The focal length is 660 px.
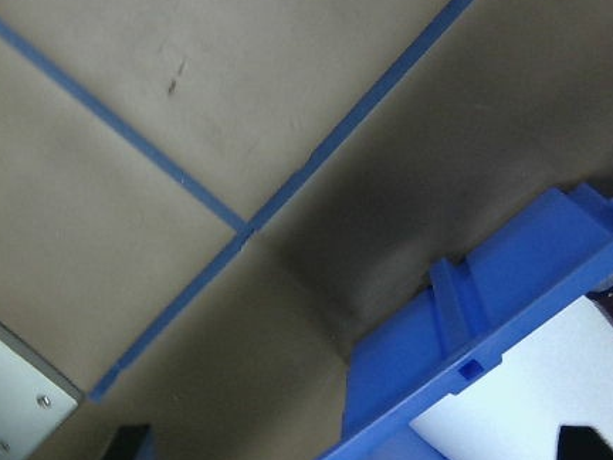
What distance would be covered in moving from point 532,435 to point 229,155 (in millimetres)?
281

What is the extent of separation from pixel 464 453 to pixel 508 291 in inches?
6.90

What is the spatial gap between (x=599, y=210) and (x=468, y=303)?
84 mm

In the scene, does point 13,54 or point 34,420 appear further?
point 34,420

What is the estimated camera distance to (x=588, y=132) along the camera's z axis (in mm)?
405

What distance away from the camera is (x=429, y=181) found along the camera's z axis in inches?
16.69

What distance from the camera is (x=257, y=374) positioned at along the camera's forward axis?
1.572ft

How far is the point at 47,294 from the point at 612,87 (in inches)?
15.91

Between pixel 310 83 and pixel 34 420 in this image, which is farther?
pixel 34 420

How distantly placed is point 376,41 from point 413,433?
26.2 cm

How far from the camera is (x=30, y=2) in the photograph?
41.6 centimetres

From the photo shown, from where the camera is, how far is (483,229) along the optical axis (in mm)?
429

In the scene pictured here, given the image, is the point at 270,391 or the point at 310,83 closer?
the point at 310,83

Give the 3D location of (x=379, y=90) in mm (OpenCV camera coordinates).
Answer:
(45, -87, 409)

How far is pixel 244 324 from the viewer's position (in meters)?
0.47

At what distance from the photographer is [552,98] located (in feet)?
1.32

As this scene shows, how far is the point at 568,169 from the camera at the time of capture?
413mm

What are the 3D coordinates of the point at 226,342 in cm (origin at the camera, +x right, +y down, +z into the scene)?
(-5.8, 8.2, 47.5)

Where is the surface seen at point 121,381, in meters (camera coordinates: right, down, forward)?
(-0.140, 0.114, 0.493)

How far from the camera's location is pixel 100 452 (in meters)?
0.51

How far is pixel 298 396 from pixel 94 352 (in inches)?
6.16
